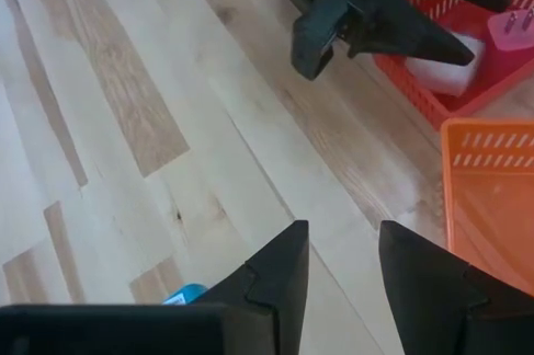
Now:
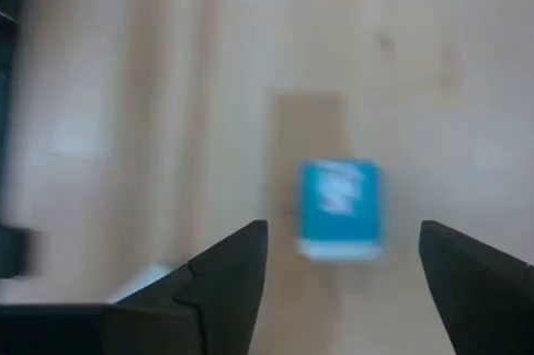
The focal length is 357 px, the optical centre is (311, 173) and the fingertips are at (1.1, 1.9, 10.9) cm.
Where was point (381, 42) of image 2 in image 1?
[177, 215]
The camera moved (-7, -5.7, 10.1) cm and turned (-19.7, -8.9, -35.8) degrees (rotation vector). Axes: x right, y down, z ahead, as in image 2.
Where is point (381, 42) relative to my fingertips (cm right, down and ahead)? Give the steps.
Match in image 1: (177, 215)
Lens distortion: small
Corrected for the turn = (177, 215) rotated by (19.7, 8.9, 35.8) degrees = (268, 28)
Shift in x = 268 - 381 = -113 px
Pixels from centre = 268 - 311 = -43 px
Depth = (focal length · move right - pixels from centre · move ahead) / shift = (357 · (-7) - (-43) · 10.1) / (-113) = (-2499 - (-434.3)) / (-113) = -2064.7 / (-113) = 18.3 cm
Right of the camera = (x - centre x) · depth / focal length = (381 - 311) · 18.3 / 357 = 3.6 cm
Down from the camera = (y - centre y) · depth / focal length = (42 - 173) · 18.3 / 357 = -6.7 cm
Offset = (right, down, depth) - fingertips = (3.6, -6.7, 18.3) - (1.1, 1.9, 10.9) = (2.5, -8.6, 7.4) cm
Between the fingers? no
